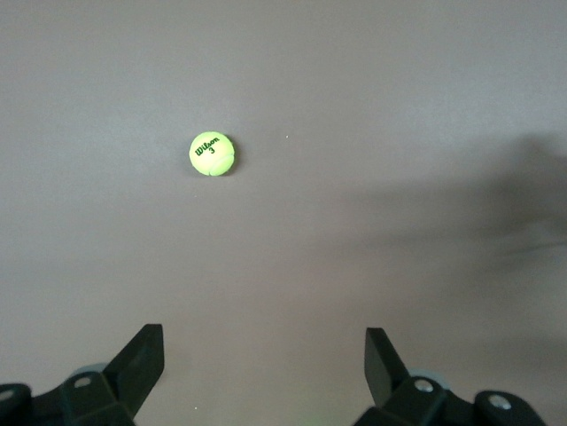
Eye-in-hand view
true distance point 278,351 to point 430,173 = 42cm
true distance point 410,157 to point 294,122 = 20cm
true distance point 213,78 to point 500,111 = 48cm
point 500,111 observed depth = 57cm
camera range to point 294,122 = 57cm
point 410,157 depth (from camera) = 58cm
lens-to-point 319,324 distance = 62cm
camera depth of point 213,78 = 55cm
